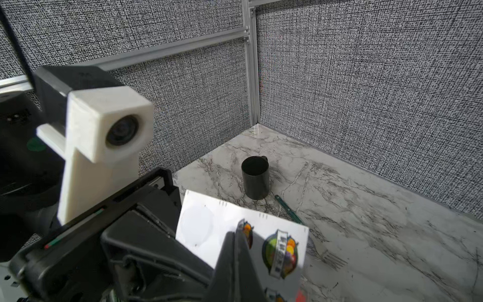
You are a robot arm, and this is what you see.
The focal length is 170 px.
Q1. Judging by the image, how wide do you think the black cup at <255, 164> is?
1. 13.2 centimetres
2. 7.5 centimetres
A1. 2. 7.5 centimetres

